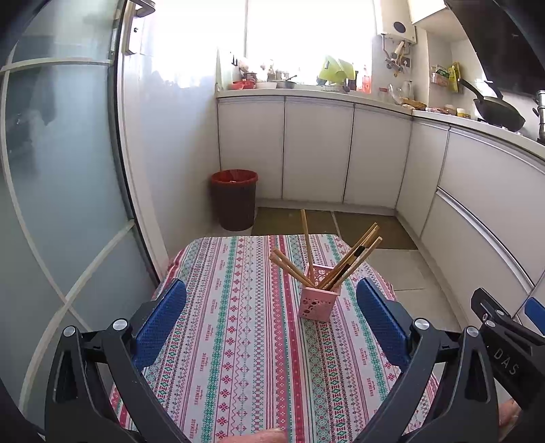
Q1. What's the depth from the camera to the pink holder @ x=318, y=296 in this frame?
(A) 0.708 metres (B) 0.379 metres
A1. (B) 0.379 metres

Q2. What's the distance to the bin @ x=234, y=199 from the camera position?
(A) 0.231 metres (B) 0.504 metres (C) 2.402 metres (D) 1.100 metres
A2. (D) 1.100 metres

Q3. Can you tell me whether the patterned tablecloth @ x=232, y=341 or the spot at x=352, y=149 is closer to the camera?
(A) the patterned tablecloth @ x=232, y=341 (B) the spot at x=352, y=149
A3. (A) the patterned tablecloth @ x=232, y=341

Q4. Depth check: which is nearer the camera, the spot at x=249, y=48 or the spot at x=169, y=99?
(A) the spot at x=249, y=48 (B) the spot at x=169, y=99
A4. (B) the spot at x=169, y=99

